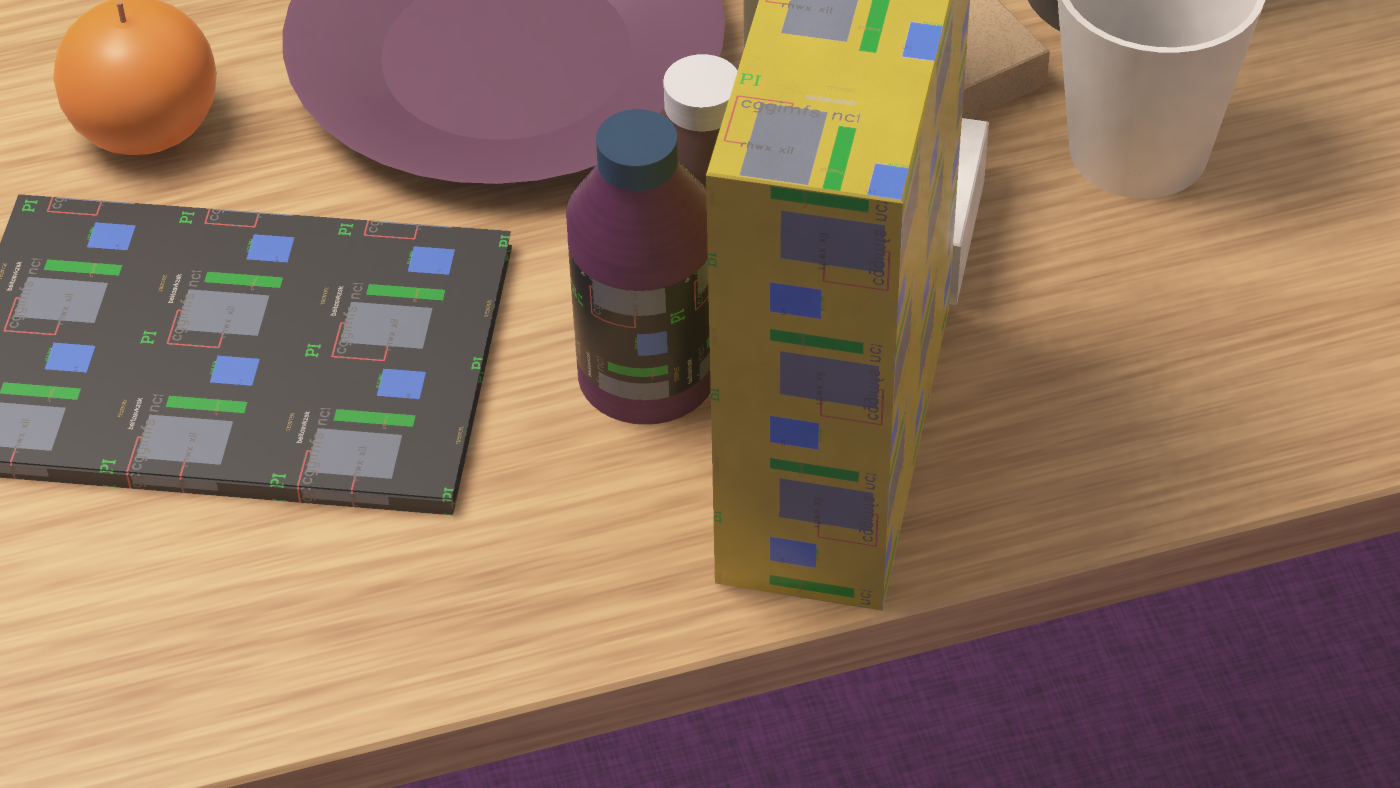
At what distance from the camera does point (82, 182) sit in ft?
4.182

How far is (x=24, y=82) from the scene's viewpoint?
51.81 inches

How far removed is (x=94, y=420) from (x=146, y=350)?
0.131 feet

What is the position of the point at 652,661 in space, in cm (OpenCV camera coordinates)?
(-1.8, 9.9, 110.6)

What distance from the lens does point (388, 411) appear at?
1175 millimetres

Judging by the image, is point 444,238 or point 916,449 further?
point 444,238

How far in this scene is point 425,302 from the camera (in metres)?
1.213

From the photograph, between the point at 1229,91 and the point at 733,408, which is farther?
the point at 1229,91

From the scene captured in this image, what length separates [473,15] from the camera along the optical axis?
52.50 inches

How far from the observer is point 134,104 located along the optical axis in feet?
4.072

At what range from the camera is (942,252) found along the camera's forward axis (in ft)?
3.742

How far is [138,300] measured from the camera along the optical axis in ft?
3.991

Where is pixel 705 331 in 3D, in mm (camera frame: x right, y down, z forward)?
(2, -24, 1159)

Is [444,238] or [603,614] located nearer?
[603,614]

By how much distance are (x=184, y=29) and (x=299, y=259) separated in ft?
0.373

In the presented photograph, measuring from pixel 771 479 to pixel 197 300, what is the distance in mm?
280

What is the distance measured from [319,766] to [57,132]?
356 mm
